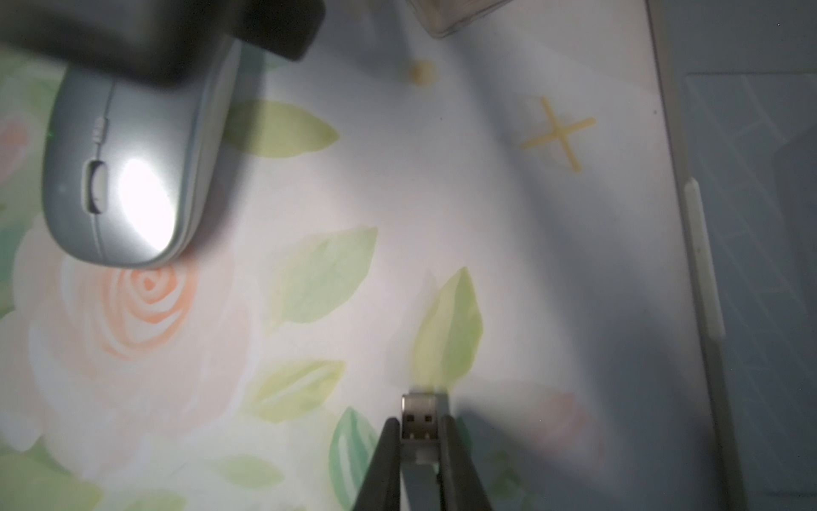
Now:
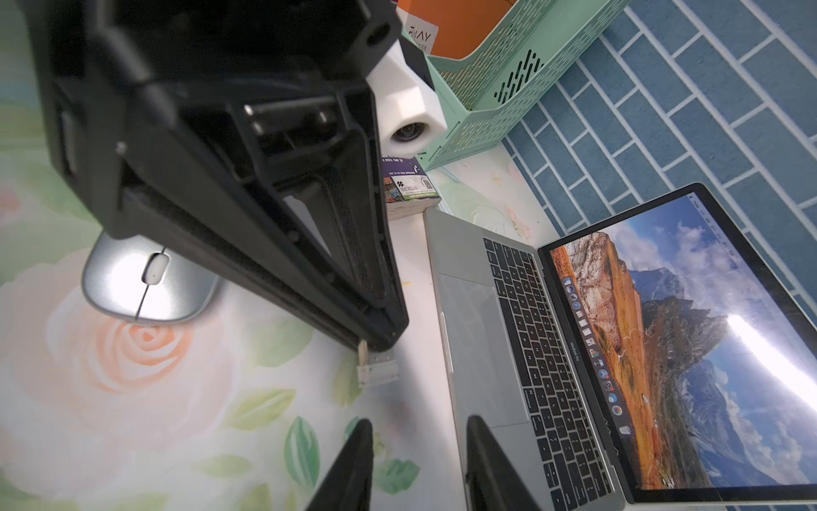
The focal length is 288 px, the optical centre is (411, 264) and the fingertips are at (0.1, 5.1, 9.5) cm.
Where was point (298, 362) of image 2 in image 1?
[347, 314]
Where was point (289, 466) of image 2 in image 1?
[337, 486]
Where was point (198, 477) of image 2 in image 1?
[215, 481]
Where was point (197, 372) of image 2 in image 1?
[205, 332]
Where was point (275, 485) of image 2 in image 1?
[313, 509]
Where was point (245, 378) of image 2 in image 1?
[267, 342]
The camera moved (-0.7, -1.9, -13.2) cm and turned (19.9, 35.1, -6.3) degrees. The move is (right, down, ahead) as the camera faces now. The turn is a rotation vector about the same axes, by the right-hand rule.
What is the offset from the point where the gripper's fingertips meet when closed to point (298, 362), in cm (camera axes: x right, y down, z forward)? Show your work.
Match in image 1: (347, 314)
Lens distortion: small
With the camera's turn undone = (347, 314) rotated by (-19.9, -35.1, 6.3) degrees = (33, 464)
Disparity in x = 33 - 298 = -265 px
Pixels from centre = 33 - 411 = -378 px
Depth = (focal length · move right - pixels from centre · move ahead) / disparity = (288 · (-0.7) - (-378) · (-13.2)) / (-265) = (-201.6 - 4989.6) / (-265) = -5191.2 / (-265) = 19.6 cm
Right of the camera ≈ -7.7 cm
Down from the camera ≈ 6.2 cm
Offset = (right, down, depth) - fingertips = (-7.7, 6.2, 19.6) - (0.1, 5.1, 9.5) = (-7.8, 1.1, 10.1) cm
Between the fingers? no
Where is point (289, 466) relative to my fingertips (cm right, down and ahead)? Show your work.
Match in image 1: (337, 486)
Lens distortion: small
With the camera's turn undone = (337, 486) rotated by (-19.9, -35.1, 6.3) degrees = (-234, 1046)
Disparity in y = 1046 - 466 = 580 px
Pixels from centre = 1046 - 264 = 782 px
Depth = (focal length · move down - pixels from centre · move ahead) / disparity = (288 · (-1.9) - 782 · (-13.2)) / 580 = (-547.2 - (-10322.4)) / 580 = 9775.2 / 580 = 16.9 cm
Right of the camera ≈ -7.2 cm
Down from the camera ≈ 11.2 cm
Offset = (right, down, depth) - fingertips = (-7.2, 11.2, 16.9) - (0.1, 5.1, 9.5) = (-7.3, 6.1, 7.4) cm
Between the fingers? no
